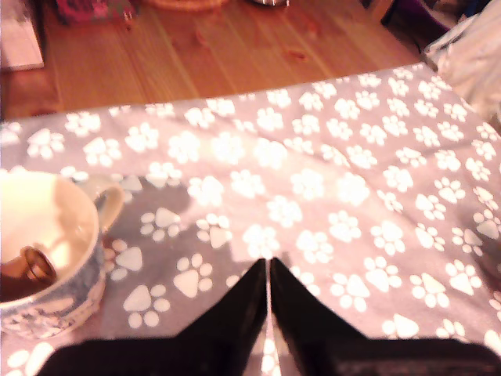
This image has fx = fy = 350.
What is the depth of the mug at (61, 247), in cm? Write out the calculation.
Physical span ≈ 9.8 cm
Edges: (61, 177), (61, 333)
Span in the image = 333 − 177 = 156 px
Distance = focal length × physical span / span in the image = 350 × 9.8 / 156 = 22.0 cm
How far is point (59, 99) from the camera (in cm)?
35.7
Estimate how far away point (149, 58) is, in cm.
42.3
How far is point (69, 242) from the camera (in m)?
0.249
